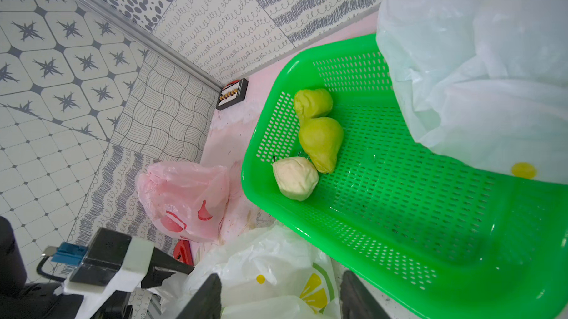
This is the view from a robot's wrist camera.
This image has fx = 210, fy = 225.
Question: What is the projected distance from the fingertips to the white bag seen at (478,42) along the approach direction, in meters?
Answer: About 0.13 m

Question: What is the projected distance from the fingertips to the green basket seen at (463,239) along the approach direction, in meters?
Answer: About 0.11 m

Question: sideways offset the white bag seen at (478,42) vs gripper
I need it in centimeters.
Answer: Right 16 cm

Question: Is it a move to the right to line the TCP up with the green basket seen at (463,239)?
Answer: Yes

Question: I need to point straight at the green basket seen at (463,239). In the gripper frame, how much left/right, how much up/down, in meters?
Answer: Right 0.20 m; down 0.09 m

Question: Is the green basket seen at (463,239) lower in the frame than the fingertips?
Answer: No

